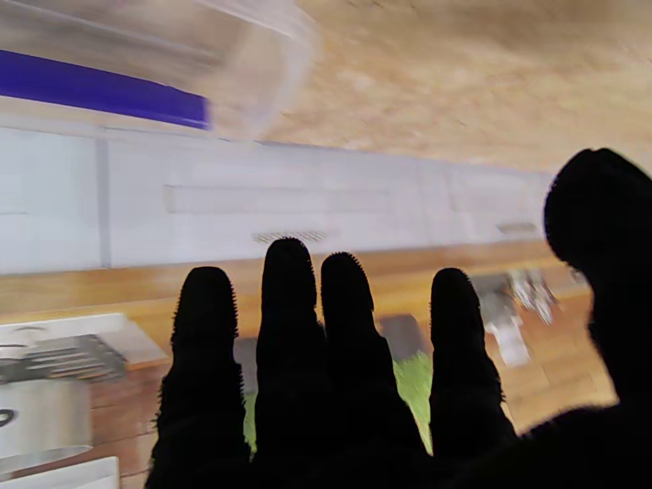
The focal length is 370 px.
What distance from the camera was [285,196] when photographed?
419 mm

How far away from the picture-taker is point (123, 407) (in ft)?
1.073

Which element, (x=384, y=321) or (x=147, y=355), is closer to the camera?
(x=147, y=355)

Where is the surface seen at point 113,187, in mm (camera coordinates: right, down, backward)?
(-193, -52, -360)

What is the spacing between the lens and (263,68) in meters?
0.286

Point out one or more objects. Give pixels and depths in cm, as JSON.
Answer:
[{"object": "crate", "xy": [102, 62], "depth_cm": 27.0}]

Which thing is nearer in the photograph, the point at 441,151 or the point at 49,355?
the point at 49,355

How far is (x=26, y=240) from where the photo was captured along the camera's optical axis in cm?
33.1

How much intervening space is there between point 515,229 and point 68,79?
0.541m

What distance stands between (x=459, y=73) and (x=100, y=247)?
34.9cm

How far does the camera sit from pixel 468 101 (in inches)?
13.66

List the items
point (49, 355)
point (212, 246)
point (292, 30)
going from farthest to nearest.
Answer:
point (212, 246) → point (49, 355) → point (292, 30)

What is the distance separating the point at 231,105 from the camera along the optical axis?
33.1cm

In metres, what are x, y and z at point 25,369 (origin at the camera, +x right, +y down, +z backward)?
(-0.233, 0.098, -0.313)

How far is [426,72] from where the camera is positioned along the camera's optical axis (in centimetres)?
30.2

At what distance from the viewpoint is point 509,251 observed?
51.9 cm

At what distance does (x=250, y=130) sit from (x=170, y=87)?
0.357 ft

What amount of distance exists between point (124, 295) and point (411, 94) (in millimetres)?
315
